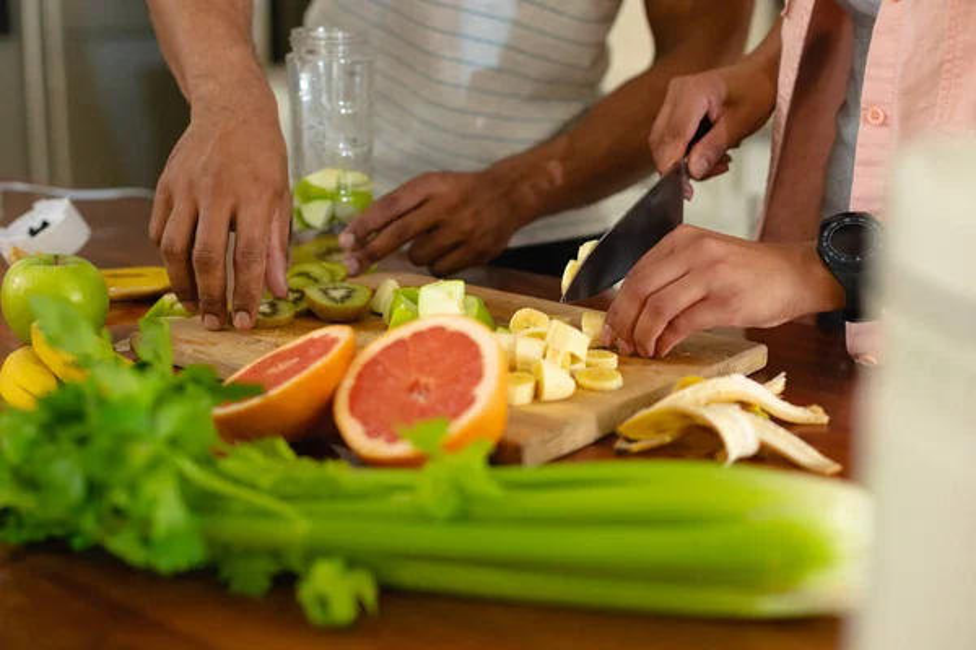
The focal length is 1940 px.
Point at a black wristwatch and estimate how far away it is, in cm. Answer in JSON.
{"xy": [851, 257], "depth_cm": 135.5}
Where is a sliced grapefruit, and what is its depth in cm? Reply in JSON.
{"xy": [423, 389], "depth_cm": 114.9}
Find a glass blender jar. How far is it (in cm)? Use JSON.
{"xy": [329, 129], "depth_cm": 174.7}
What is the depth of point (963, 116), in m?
1.423
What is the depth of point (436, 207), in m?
1.753
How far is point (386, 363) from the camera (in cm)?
117.4
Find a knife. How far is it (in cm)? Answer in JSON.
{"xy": [636, 229], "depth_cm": 149.8}
